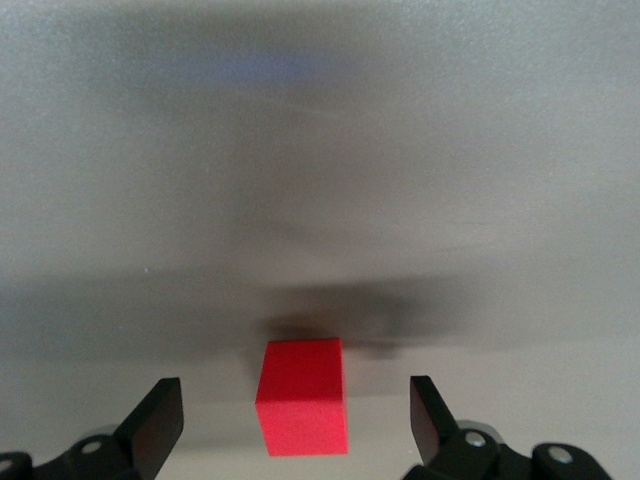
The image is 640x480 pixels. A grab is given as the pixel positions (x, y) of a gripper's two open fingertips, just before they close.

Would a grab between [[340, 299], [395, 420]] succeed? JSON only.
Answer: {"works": false, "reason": "slips"}

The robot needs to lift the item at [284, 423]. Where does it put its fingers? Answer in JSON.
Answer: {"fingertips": [[245, 384], [368, 377]]}

